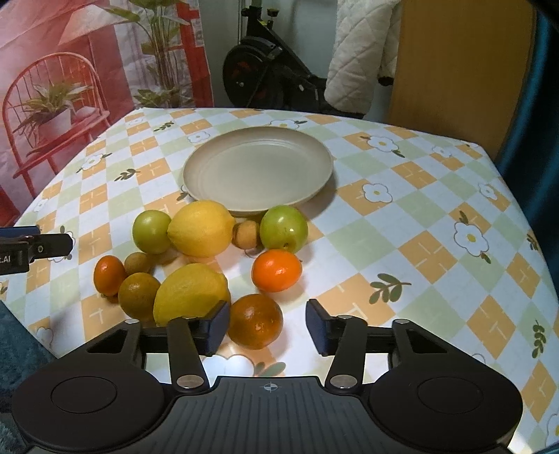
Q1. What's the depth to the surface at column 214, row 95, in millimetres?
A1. 1418

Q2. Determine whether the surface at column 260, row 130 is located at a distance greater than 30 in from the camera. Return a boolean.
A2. false

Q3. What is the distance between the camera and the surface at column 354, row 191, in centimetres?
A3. 31.9

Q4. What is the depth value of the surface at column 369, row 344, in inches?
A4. 3.4

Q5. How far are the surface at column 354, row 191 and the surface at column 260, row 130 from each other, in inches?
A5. 7.2

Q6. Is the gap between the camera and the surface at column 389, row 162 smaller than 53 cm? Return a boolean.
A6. true

